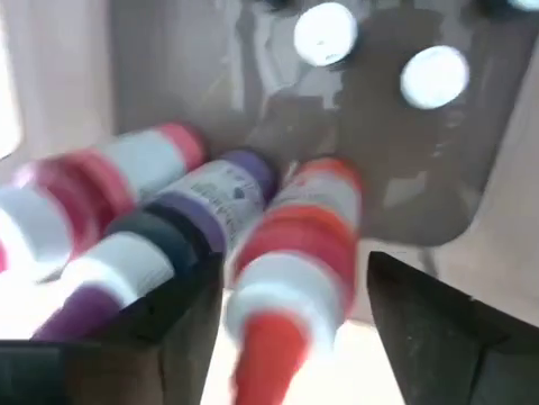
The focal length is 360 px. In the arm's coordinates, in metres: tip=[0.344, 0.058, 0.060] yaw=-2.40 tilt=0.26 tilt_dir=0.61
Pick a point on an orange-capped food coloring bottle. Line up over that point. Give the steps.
Orange-capped food coloring bottle: pixel (291, 264)
Where the gripper would land: (299, 269)
Offset right in the image ≈ 0.002 m
Offset up in the image ≈ 0.012 m
Image right, in the arm's axes = (cos(yaw), sin(yaw)) = (cos(-2.40), sin(-2.40)) = (-0.737, -0.675)
Image up, in the arm's axes = (-sin(yaw), cos(yaw)) = (0.675, -0.737)
Move = offset right × image right + offset up × image up = 0.002 × (-0.737, -0.675) + 0.012 × (0.675, -0.737) = (0.007, -0.010) m
Goal = tip + move = (0.344, 0.058) + (0.007, -0.010) = (0.351, 0.048) m
Length of the move = √(0.007² + (-0.010)²) = 0.012 m
Lined up before the move (within 0.02 m)? 0.012 < 0.02, so yes
